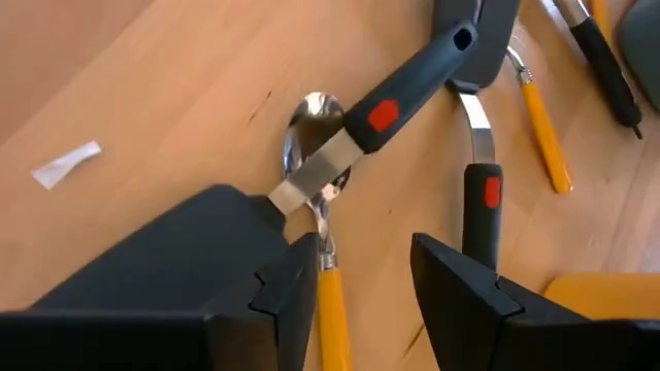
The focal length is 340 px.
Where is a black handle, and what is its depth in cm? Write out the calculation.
Location: (485, 178)
Endpoints: (463, 216), (500, 217)
Apparent size = sqrt((500 - 463)**2 + (217 - 216)**2) = 37 px
Physical size ~ 2.3 cm
Distance from the camera = focal length * physical size / apparent size = 340 * 2.3 / 37 = 21.1 cm
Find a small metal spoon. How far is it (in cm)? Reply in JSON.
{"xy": [317, 117], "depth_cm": 19.7}
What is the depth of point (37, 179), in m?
0.148
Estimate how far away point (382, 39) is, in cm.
22.1
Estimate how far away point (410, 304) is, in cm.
21.5
